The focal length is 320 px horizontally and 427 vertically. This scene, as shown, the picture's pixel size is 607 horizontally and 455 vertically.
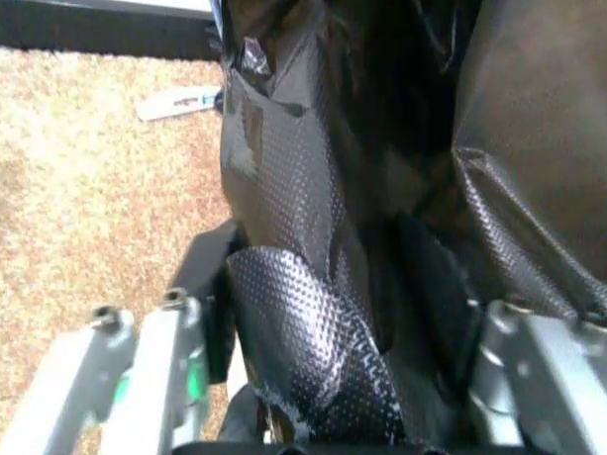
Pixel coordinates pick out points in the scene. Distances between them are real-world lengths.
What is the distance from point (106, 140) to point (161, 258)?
0.362 ft

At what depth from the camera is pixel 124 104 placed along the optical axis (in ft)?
1.115

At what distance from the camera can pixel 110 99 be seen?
335 mm

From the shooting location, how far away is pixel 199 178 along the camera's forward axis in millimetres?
345

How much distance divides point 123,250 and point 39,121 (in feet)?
0.413

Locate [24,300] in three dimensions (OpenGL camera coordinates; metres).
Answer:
(-0.226, -0.044, -0.254)

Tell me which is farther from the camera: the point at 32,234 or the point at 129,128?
the point at 129,128

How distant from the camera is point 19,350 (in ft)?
0.797

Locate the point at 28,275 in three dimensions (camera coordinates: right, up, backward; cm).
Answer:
(-22.8, -3.0, -26.1)

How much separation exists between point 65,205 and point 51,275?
0.050 m

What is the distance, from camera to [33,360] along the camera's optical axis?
244 millimetres

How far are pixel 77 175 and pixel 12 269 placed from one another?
7.9 cm

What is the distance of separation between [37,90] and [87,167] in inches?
3.05

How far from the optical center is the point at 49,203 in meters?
0.282

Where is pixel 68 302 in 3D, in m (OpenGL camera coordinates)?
(-0.197, -0.047, -0.264)

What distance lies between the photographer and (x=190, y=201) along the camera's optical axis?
0.333 m

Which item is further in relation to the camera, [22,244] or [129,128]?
[129,128]

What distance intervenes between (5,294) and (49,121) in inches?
5.05

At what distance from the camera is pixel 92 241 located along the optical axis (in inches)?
11.23

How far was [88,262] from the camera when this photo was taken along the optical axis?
0.279 metres
